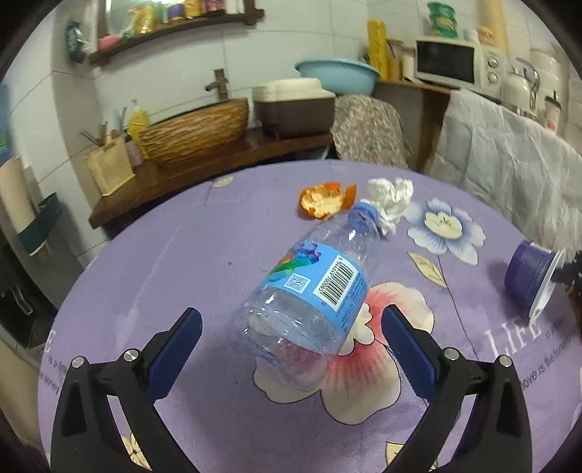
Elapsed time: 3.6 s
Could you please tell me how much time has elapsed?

The elapsed time is 3.6 seconds.

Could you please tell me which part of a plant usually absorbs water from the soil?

The roots usually absorb water from the soil.

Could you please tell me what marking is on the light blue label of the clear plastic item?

The light blue label has a black-and-white barcode on it.

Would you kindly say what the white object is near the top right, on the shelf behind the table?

It looks like a white microwave or similar boxy appliance with a dark front.

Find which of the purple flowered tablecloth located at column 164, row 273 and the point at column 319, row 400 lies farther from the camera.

the purple flowered tablecloth located at column 164, row 273

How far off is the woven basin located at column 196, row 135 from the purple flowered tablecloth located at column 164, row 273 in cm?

43.5 cm

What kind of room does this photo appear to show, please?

It appears to be a kitchen, with tiled walls and shelves of household items.

